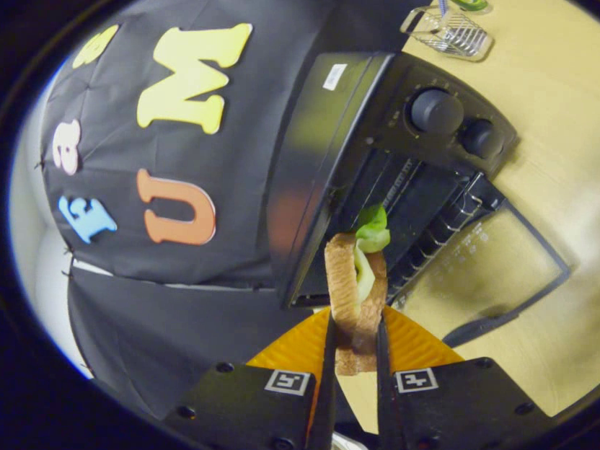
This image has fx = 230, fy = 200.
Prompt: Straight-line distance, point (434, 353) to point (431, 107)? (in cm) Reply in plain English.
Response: The real-world distance between point (434, 353) and point (431, 107) is approximately 16.6 cm.

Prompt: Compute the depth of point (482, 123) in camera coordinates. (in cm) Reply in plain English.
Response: In camera coordinates, point (482, 123) has a depth of 12.9 cm.

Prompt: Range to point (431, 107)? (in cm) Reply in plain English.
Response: Point (431, 107) sits 11.9 cm from the camera.

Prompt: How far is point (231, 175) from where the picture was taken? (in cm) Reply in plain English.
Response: The distance between the camera and point (231, 175) comes out to 64.2 cm.

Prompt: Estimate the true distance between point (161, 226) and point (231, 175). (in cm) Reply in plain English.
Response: The Euclidean distance from point (161, 226) to point (231, 175) measures 37.2 cm.

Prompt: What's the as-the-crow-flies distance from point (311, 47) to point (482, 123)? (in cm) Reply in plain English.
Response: From point (311, 47) to point (482, 123) it is 51.8 cm.

